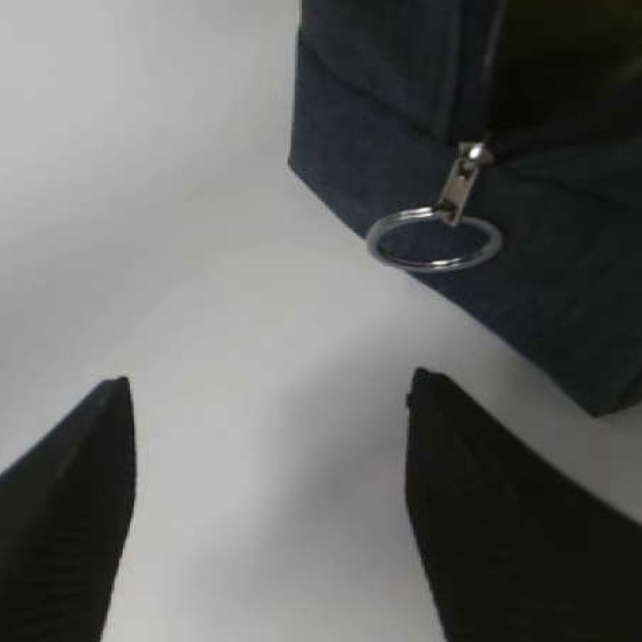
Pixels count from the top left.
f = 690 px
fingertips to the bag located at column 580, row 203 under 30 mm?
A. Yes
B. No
B.

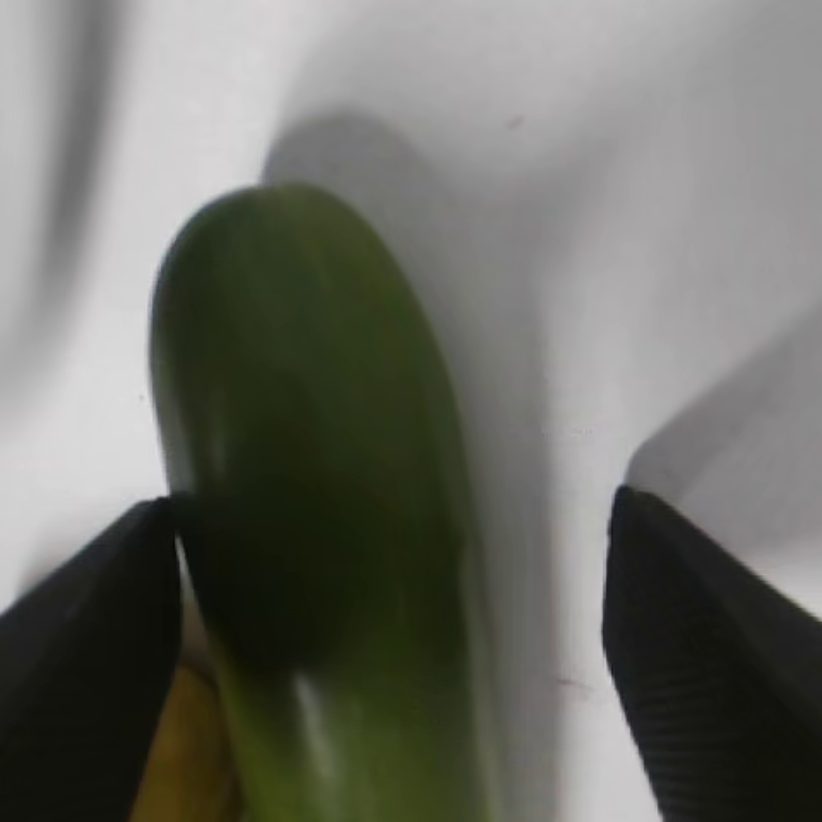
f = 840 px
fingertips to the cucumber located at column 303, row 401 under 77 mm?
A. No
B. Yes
B.

